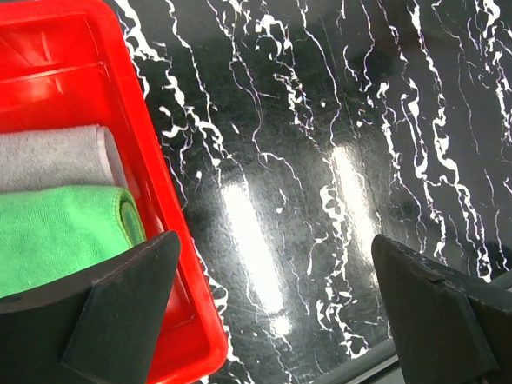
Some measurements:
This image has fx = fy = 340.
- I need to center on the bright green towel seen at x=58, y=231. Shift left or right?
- left
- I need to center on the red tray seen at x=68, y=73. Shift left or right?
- left
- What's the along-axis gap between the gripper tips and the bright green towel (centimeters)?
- 6.3 cm
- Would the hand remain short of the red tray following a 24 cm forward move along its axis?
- nope
